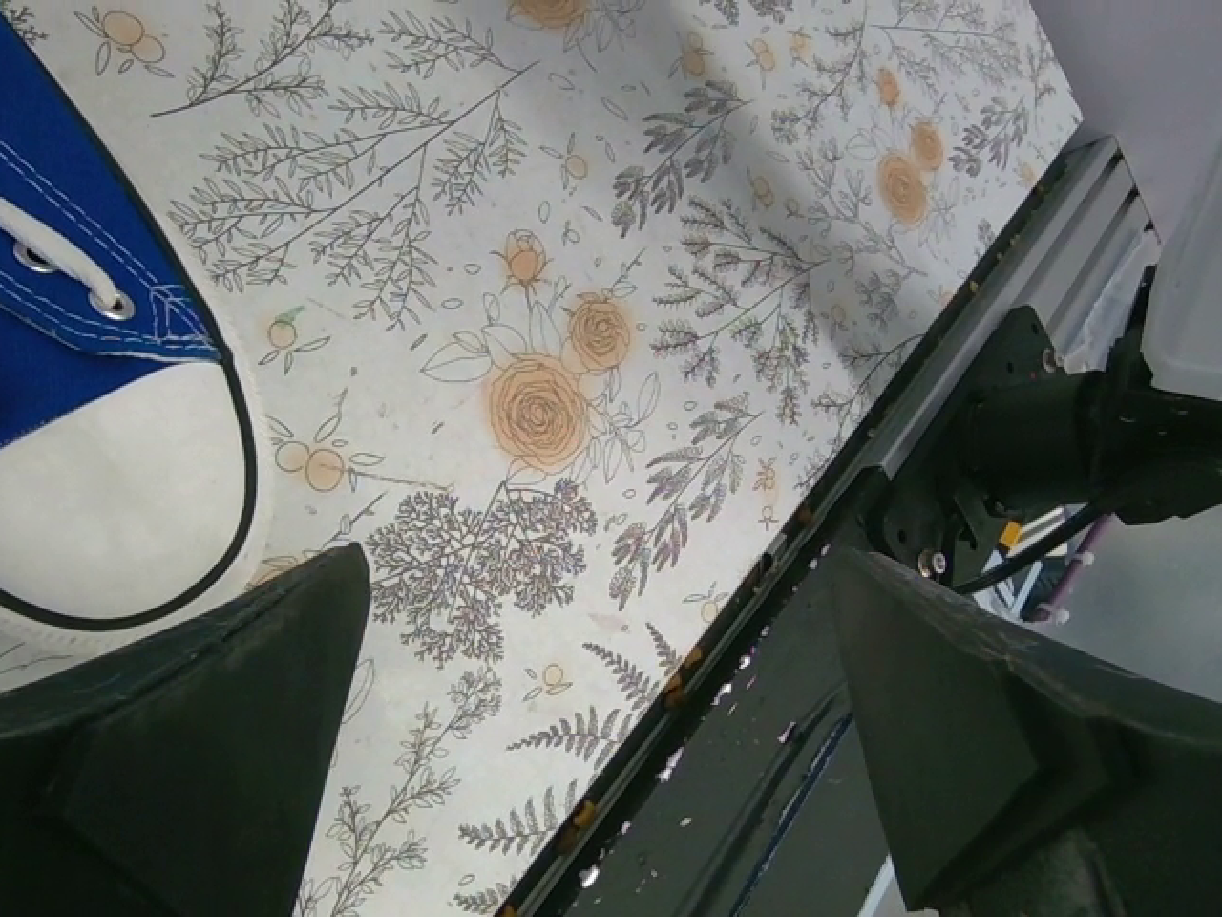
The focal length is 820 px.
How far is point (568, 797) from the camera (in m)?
0.278
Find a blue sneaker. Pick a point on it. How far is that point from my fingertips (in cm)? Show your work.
Where the fingertips would meet: pixel (601, 571), depth ~ 14.9 cm
Blue sneaker: pixel (33, 415), depth ~ 17.1 cm
Forward = object depth - fingertip depth = 17.1 - 14.9 = 2.2 cm
Right of the fingertips ~ -11.9 cm
Down from the fingertips ~ -3.0 cm
Straight-line distance = sqrt(forward**2 + right**2 + down**2) = sqrt(2.2**2 + (-11.9)**2 + (-3.0)**2) = 12.5 cm
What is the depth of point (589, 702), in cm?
28.7
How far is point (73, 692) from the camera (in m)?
0.081
